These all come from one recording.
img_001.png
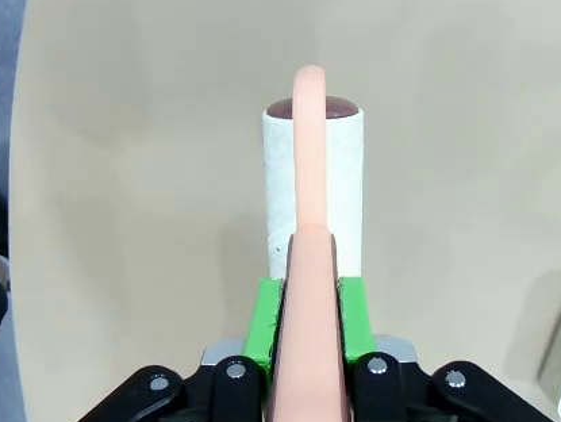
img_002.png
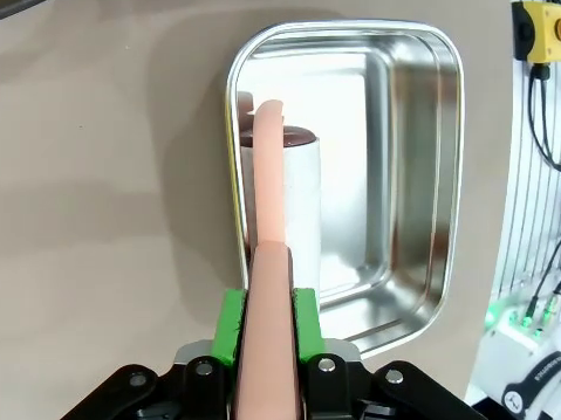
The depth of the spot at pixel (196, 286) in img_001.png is 38.3 centimeters.
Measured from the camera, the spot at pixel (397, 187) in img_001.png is 38.7 centimeters away.
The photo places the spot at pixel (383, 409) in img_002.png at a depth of 9.6 centimeters.
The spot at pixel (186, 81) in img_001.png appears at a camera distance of 34.1 centimeters.
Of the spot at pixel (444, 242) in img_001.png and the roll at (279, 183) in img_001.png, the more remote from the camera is the spot at pixel (444, 242) in img_001.png.
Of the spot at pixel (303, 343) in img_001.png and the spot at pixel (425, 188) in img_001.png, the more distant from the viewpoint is the spot at pixel (425, 188) in img_001.png.
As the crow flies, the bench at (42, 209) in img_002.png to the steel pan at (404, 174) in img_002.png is 21.4 centimeters.
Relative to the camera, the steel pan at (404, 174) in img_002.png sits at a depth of 26.1 centimeters.
